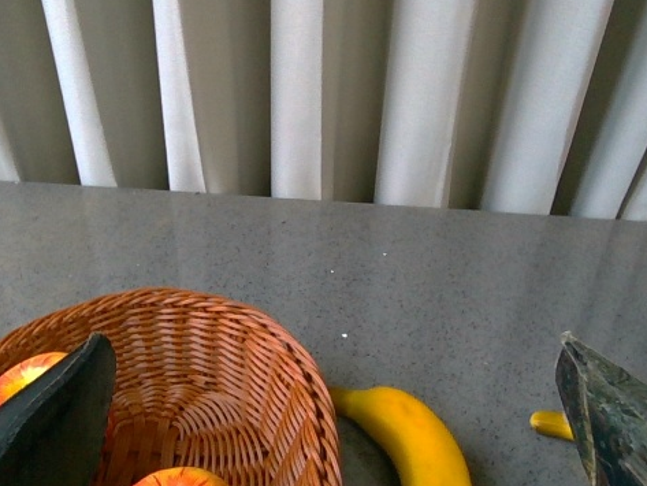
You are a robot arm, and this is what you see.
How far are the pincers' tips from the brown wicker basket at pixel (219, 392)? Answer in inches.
About 12 in

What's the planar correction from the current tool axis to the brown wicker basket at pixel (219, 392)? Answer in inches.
Left 2 in and down 9 in

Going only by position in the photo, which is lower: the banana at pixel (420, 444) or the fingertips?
The banana at pixel (420, 444)

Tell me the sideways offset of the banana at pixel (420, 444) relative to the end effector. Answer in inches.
Right 3 in

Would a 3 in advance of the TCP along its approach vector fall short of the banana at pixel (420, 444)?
Yep

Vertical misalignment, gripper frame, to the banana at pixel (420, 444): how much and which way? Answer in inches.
Down 8 in

